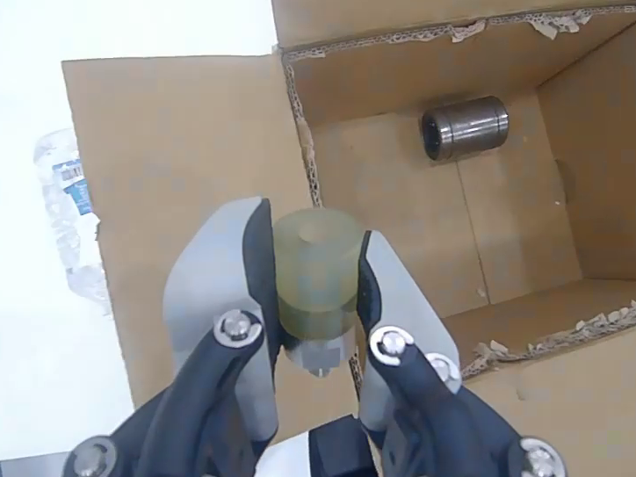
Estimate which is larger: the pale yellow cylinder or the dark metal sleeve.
the dark metal sleeve
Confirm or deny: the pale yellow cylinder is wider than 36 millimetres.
no
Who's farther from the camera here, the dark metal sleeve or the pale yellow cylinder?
the dark metal sleeve
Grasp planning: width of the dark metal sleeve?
about 51 millimetres
